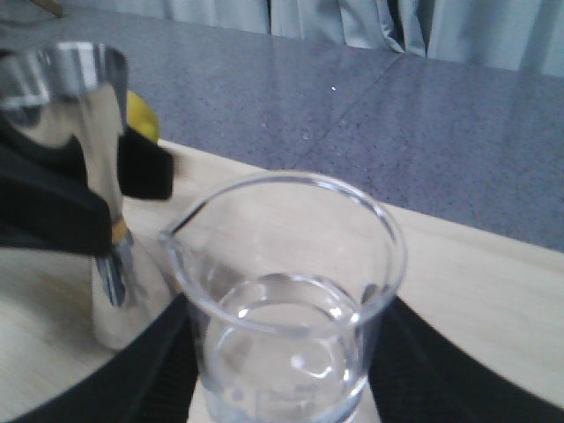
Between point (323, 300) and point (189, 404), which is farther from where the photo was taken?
point (323, 300)

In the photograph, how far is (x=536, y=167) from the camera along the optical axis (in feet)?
1.122

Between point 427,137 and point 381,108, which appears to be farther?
point 381,108

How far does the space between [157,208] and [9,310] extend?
0.097 m

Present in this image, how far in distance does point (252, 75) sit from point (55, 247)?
40.5cm

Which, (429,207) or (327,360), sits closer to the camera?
(327,360)

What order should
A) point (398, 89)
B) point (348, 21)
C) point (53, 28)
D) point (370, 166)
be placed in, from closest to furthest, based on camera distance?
point (370, 166) < point (398, 89) < point (348, 21) < point (53, 28)

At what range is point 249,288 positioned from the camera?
147 mm

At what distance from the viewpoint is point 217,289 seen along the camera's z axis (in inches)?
5.71

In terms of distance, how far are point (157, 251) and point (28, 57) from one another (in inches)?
5.02

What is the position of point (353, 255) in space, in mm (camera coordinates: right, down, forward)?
(26, 20, 161)

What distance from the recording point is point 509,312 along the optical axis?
0.209m

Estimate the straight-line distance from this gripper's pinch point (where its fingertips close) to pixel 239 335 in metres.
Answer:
0.016

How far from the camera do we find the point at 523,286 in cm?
22.2

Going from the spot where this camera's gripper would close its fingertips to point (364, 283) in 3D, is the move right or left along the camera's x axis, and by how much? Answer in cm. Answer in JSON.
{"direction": "right", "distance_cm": 2.7}

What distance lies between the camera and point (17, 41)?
0.613m

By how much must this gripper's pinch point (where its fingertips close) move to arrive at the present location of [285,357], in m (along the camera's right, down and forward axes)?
(-0.001, 0.012, 0.004)

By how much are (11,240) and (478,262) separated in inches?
8.53

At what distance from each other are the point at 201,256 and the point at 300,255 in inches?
1.40

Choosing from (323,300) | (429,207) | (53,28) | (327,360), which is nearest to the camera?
(327,360)

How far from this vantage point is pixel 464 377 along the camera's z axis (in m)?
0.072

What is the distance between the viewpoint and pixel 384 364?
0.321 ft

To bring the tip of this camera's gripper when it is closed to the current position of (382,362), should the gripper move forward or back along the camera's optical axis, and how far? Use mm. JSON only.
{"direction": "back", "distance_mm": 18}

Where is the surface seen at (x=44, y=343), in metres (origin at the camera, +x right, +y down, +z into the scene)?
(-0.110, 0.064, 0.199)

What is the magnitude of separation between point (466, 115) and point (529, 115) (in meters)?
0.058

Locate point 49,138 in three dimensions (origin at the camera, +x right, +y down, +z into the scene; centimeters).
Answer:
(-7.0, -1.9, 13.0)

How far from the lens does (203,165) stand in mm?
315
